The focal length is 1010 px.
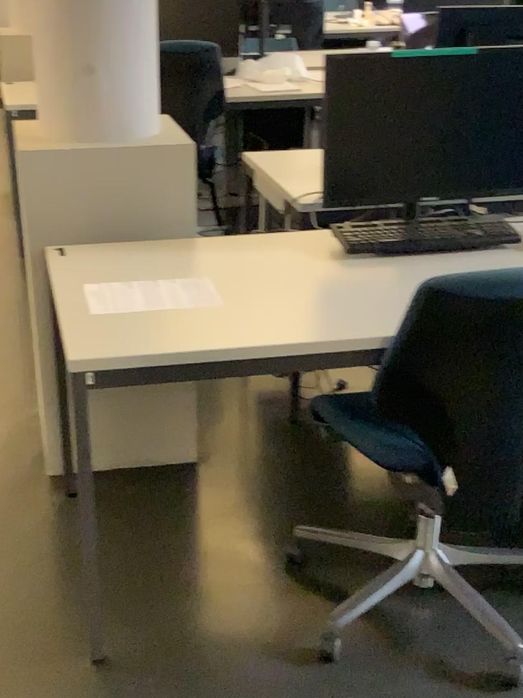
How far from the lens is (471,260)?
2510 mm

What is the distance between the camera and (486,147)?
2.64 m

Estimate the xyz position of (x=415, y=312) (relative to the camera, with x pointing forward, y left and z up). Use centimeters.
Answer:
(197, -29, 7)

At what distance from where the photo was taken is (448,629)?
7.65 ft

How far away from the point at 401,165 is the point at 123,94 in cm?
76

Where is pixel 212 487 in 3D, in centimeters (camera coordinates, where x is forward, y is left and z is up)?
(291, 14, -40)

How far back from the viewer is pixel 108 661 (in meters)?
2.18

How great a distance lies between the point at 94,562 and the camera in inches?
99.0

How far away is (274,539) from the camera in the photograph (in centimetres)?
268

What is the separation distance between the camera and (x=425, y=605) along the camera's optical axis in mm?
2405

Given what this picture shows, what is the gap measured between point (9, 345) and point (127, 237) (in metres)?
1.37

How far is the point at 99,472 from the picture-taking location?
2.91m

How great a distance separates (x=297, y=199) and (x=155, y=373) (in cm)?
160

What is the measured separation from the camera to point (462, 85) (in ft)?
8.46

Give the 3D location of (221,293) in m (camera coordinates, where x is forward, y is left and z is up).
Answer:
(2.29, 0.09, 0.12)
